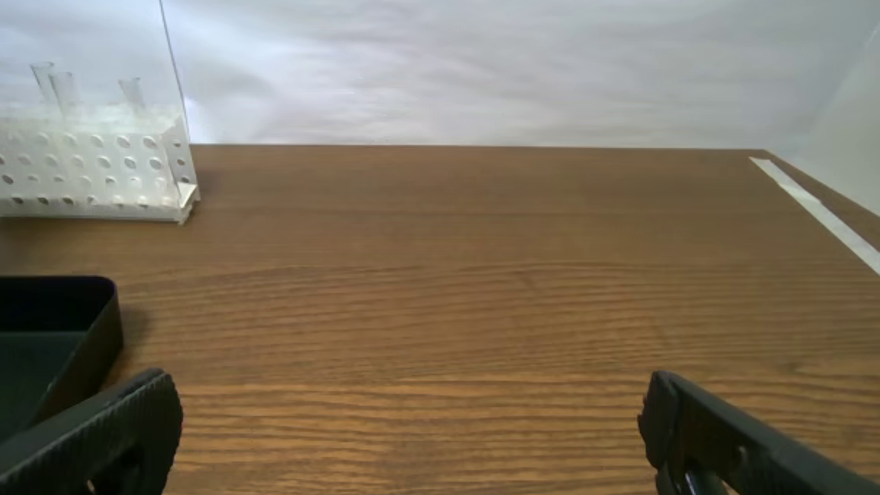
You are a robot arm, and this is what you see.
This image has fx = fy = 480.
Say whether the tray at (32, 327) is left of the gripper.
Yes.
how far is the tray in front of gripper along the direction its pointing
Answer in millimetres. Just the number.
159
